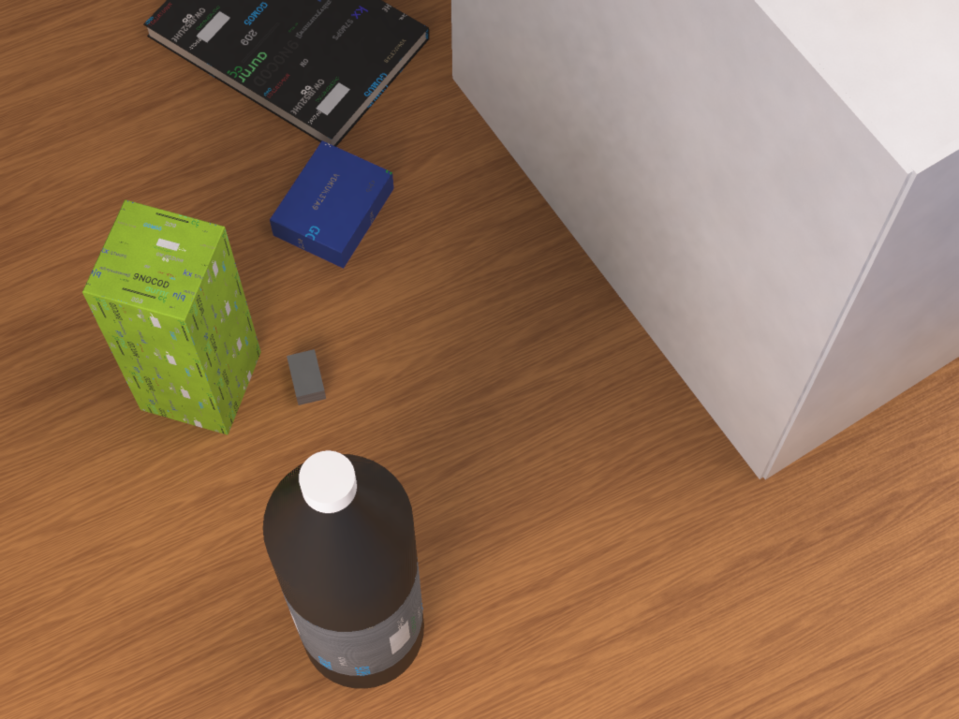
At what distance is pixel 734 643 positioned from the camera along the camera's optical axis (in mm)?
1113

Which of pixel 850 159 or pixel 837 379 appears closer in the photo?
pixel 850 159

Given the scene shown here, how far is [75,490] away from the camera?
1159 millimetres

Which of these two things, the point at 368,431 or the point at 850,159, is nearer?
the point at 850,159

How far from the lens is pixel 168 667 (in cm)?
110.4

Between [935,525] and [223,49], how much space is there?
27.28 inches

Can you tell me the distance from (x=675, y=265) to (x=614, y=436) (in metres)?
0.15

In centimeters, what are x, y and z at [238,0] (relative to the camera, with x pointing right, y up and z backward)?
(-20.7, 30.8, -132.8)

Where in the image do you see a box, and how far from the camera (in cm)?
[175,315], 100.0 cm

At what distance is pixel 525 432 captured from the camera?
3.874ft

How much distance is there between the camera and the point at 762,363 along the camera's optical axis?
1.05 m

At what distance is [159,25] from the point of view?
4.320 ft

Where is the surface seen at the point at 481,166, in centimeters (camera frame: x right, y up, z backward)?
(0.2, 16.0, -128.0)

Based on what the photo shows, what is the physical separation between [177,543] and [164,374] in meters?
0.13

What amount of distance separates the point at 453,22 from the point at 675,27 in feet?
1.21

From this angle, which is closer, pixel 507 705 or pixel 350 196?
pixel 507 705

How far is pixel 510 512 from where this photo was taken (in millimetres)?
1154

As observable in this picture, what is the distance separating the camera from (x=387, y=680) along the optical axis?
3.584 feet

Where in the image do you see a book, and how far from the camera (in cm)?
(295, 53), 130.5 cm
